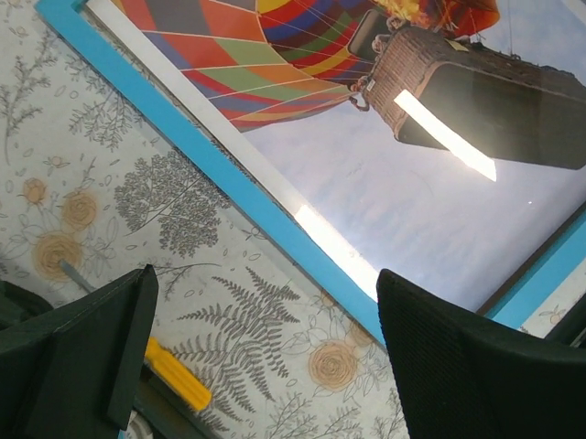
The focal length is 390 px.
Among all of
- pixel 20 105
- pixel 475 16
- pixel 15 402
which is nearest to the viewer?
pixel 15 402

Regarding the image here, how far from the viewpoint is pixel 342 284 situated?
316 mm

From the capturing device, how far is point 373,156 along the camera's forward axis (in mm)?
325

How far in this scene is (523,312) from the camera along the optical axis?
317mm

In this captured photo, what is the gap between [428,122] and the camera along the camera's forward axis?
1.084 ft

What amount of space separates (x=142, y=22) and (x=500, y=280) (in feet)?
1.182

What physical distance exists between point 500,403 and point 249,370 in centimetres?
26.8

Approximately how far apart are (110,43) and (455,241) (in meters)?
0.323

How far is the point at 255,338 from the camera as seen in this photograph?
0.313m

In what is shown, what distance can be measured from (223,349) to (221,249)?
0.265 ft

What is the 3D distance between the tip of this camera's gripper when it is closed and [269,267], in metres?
0.168

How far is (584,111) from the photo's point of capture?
342 millimetres

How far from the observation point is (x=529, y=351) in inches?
2.80

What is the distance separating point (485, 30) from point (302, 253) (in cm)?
24.1

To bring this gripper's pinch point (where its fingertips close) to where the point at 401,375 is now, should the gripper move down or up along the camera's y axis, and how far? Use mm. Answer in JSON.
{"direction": "down", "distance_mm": 27}

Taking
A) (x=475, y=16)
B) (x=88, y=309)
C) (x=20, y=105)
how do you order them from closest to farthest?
1. (x=88, y=309)
2. (x=20, y=105)
3. (x=475, y=16)

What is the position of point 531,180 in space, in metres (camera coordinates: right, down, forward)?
(0.197, -0.032, 0.337)

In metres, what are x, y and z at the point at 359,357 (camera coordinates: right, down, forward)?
(0.053, 0.112, 0.321)

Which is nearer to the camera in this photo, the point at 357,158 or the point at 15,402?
the point at 15,402

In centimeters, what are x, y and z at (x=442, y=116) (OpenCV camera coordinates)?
(12.3, -8.5, 33.2)

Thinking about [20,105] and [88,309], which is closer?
[88,309]

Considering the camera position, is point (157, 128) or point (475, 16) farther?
point (475, 16)

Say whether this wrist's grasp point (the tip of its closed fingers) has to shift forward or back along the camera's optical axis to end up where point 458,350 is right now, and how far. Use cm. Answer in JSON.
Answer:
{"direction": "back", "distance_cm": 6.3}

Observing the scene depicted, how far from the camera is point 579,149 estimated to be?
1.119 feet

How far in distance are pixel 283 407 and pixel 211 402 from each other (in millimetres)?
58

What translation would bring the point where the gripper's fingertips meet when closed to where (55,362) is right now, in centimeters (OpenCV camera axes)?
(-3.7, 0.9, -7.2)

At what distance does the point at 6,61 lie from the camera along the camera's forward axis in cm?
30.1
